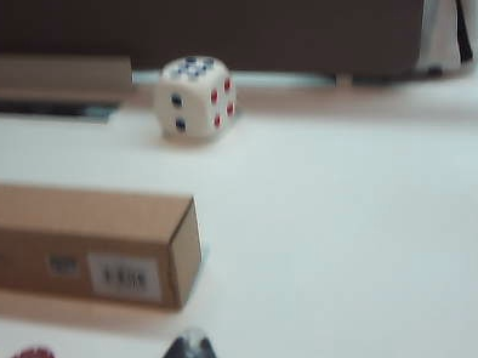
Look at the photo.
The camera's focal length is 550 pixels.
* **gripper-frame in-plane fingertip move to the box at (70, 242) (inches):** left 5.3; down 9.0
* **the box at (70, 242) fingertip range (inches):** 14.7
